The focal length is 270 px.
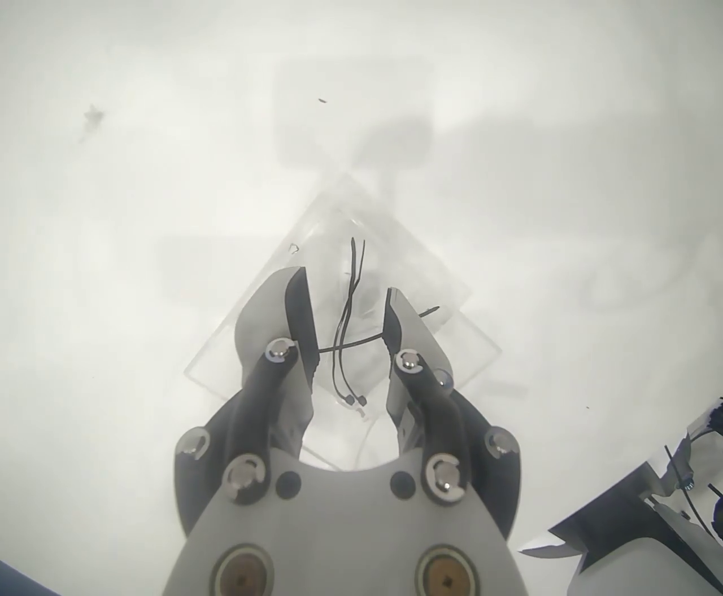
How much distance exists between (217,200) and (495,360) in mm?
175

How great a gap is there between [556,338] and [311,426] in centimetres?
15.9

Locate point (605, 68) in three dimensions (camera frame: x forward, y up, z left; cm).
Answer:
(11.0, 10.6, -11.7)

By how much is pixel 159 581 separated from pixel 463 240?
43.0cm

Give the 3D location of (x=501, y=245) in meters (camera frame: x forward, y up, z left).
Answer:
(0.137, 0.027, -0.077)

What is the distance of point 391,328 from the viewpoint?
0.384ft

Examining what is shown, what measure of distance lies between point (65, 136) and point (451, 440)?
20.8 centimetres

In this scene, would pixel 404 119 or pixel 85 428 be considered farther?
pixel 85 428

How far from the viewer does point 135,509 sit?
208 millimetres

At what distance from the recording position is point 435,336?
153 millimetres

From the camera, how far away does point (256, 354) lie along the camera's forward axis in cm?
9.7

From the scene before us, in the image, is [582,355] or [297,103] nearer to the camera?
[297,103]

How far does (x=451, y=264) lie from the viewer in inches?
5.52

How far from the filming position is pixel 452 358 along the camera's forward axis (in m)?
0.158

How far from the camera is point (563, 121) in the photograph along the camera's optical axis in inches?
4.65

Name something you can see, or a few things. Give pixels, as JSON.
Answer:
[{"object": "clear plastic tray", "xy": [395, 237]}]

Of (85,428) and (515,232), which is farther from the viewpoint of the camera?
(85,428)

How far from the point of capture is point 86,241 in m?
0.136
